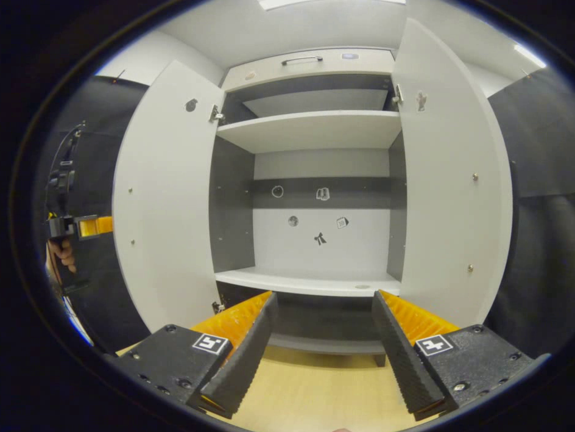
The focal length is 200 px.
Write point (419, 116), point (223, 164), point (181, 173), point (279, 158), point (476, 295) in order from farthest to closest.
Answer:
point (279, 158)
point (223, 164)
point (181, 173)
point (419, 116)
point (476, 295)

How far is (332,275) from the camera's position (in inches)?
24.16

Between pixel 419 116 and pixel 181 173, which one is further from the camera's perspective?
pixel 181 173

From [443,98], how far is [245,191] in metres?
0.676

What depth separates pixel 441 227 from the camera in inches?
7.59

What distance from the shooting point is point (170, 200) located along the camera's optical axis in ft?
1.229

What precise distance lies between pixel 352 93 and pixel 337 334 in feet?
2.842

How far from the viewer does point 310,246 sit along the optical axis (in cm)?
73.1

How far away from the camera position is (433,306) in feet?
0.592

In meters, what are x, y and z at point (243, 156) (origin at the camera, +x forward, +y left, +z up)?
(0.674, 0.168, 0.243)

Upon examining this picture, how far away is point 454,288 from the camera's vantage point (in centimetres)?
14.0

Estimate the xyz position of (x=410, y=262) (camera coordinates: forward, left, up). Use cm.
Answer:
(31.0, -23.2, -10.3)

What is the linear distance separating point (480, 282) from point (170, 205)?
1.686 ft

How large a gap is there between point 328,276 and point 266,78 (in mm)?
712

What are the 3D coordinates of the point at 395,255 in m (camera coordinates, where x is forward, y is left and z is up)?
(0.524, -0.330, -0.140)

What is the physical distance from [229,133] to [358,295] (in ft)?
1.902

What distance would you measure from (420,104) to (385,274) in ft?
1.979

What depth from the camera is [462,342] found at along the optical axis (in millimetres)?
42

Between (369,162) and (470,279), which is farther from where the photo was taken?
(369,162)

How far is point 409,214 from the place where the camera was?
0.330 metres

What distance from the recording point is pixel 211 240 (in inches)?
20.28

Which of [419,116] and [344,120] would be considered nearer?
[419,116]

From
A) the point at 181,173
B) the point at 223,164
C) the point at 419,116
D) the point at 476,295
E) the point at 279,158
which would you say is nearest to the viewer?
the point at 476,295
